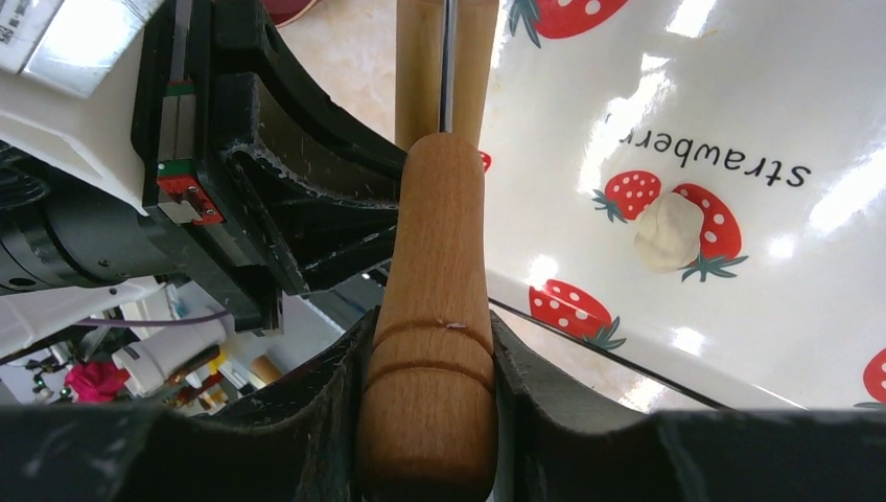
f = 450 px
**Is the dough left or right of the gripper, and by how much, in metres? Return JSON. Count right as positive.**
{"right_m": 0.143}

**Still short of the dough after the jaws advance 0.2 m straight ahead? Return JSON.**
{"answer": false}

**Figure out the distance from the fingertips to the rolling pin @ column 428, row 423. Use metres. Return JSON.**
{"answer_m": 0.053}

